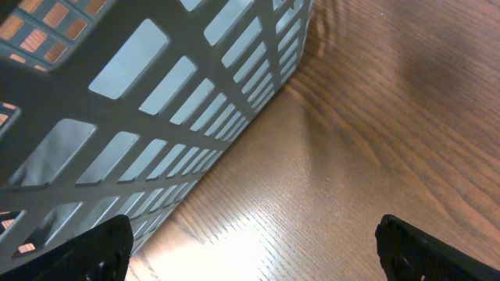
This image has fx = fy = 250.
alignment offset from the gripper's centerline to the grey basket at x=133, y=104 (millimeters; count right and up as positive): -39, 46
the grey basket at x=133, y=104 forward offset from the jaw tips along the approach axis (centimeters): 1
